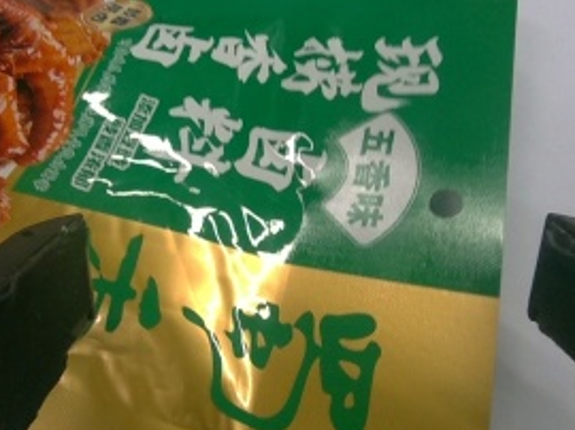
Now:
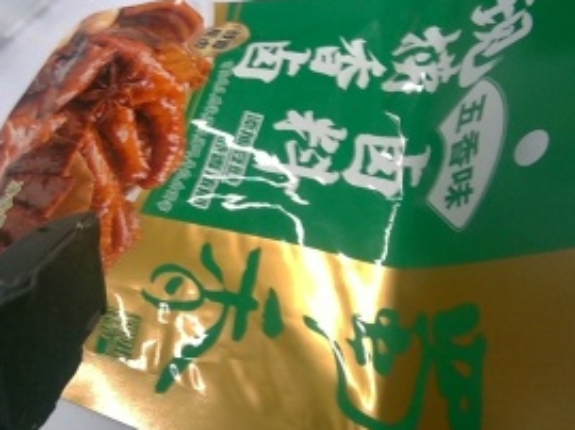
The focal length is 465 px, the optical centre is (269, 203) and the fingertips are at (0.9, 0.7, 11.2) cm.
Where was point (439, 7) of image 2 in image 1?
[343, 23]
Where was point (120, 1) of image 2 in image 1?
out of view
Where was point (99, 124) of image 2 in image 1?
out of view
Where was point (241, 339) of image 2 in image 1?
[115, 330]
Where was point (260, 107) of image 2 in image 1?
[157, 91]
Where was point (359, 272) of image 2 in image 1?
[243, 264]
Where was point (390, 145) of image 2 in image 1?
[283, 140]
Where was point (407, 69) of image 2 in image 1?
[308, 71]
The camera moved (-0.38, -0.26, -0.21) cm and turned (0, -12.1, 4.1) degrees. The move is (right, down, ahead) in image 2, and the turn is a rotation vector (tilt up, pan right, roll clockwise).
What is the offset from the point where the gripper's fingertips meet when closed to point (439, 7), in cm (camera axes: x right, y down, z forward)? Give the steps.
In image 1: (343, 23)
Lens distortion: small
Corrected for the turn = (343, 23) rotated by (0, 12.1, -4.1) degrees = (434, 4)
Parallax in x = 434 - 439 = -5 px, too small to triangulate
Depth by eye ≈ 14.7 cm
Right of the camera = (x - centre x) × depth / focal length = (439 - 269) × 14.7 / 465 = 5.4 cm
Down from the camera = (y - centre y) × depth / focal length = (7 - 203) × 14.7 / 465 = -6.2 cm
Offset = (right, down, depth) - fingertips = (5.4, -6.2, 14.7) - (0.9, 0.7, 11.2) = (4.5, -6.9, 3.5) cm
Between the fingers? no
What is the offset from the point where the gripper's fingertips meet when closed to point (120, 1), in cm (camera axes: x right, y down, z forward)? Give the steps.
In image 1: out of view, so can't triangulate
Depth by eye ≈ 23.2 cm
Right of the camera = (x - centre x) × depth / focal length = (120 - 269) × 23.2 / 465 = -7.4 cm
Down from the camera = (y - centre y) × depth / focal length = (1 - 203) × 23.2 / 465 = -10.1 cm
Offset = (right, down, depth) - fingertips = (-7.4, -10.1, 23.2) - (0.9, 0.7, 11.2) = (-8.3, -10.8, 12.0) cm
Between the fingers? no
